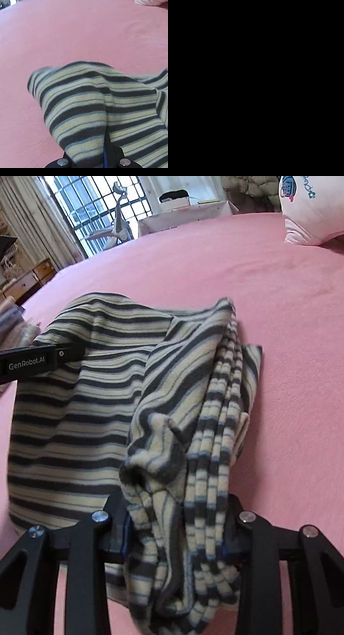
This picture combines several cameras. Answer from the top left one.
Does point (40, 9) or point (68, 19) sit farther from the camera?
point (40, 9)
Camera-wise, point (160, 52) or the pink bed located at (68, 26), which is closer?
point (160, 52)
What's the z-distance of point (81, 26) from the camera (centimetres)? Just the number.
38.2
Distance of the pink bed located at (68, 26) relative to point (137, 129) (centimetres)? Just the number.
35.4
